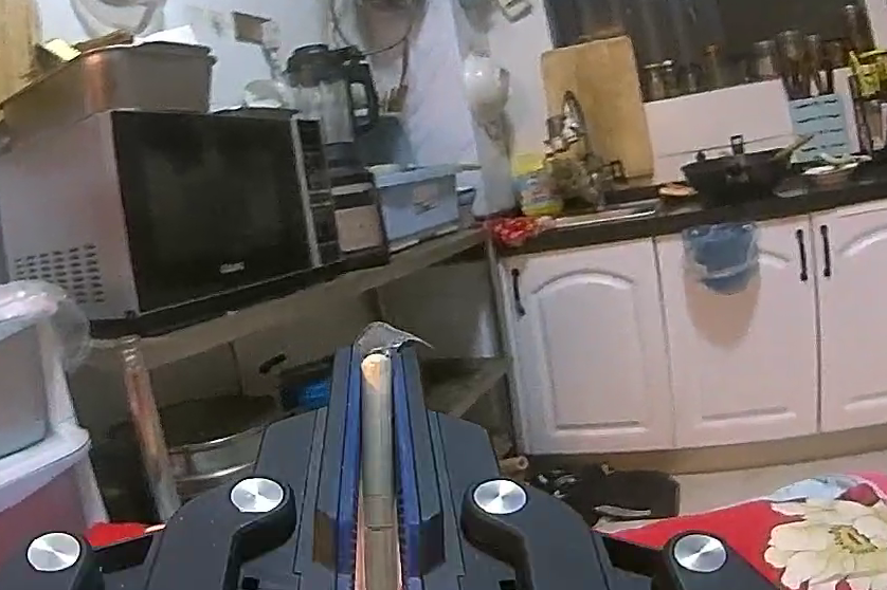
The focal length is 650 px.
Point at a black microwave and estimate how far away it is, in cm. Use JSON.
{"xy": [165, 217], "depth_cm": 80.5}
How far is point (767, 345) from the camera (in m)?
1.382
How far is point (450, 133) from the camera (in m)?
2.016
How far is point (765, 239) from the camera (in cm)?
136.8
